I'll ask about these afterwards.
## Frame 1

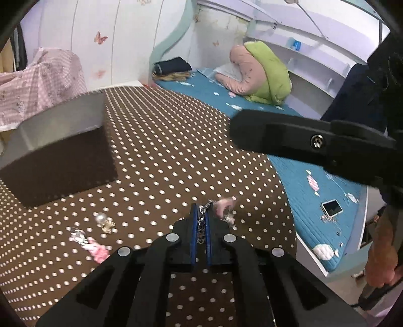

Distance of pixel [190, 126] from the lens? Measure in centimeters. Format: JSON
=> {"answer_cm": 24.2}
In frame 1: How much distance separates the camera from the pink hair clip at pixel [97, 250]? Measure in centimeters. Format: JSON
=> {"answer_cm": 9.5}
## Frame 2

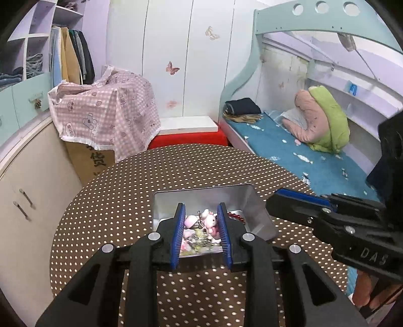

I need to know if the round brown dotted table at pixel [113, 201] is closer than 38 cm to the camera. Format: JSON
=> {"answer": true}
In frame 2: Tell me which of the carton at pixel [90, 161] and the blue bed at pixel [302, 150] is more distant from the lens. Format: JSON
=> {"answer": "blue bed"}
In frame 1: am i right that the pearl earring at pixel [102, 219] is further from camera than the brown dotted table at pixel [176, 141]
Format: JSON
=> {"answer": false}
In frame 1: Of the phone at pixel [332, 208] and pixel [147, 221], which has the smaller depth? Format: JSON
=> {"answer": "pixel [147, 221]"}
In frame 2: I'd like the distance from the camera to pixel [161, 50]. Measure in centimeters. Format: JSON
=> {"answer_cm": 106.6}
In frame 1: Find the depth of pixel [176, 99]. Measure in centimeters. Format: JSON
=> {"answer_cm": 30.7}
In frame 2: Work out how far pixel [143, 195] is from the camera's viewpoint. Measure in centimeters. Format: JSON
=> {"answer_cm": 28.3}
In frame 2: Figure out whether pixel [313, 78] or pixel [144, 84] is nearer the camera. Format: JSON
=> {"answer": "pixel [144, 84]"}
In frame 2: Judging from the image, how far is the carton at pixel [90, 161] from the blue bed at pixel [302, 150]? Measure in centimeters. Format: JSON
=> {"answer_cm": 154.6}
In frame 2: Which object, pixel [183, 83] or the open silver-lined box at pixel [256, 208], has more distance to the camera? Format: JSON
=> {"answer": "pixel [183, 83]"}
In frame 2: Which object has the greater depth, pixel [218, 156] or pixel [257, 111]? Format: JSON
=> {"answer": "pixel [257, 111]"}
